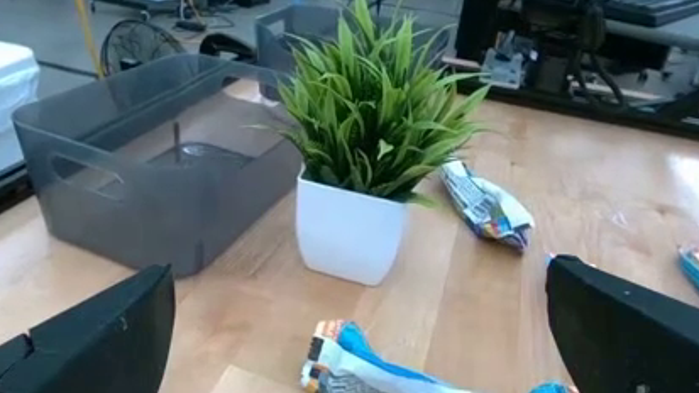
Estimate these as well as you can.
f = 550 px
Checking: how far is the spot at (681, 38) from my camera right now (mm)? around 893 mm
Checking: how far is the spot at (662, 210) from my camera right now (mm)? around 497 mm
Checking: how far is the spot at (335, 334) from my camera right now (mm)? around 268 mm
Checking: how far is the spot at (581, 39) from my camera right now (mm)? around 671 mm
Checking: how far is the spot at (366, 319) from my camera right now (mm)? around 322 mm
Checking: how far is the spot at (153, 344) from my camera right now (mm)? around 93 mm
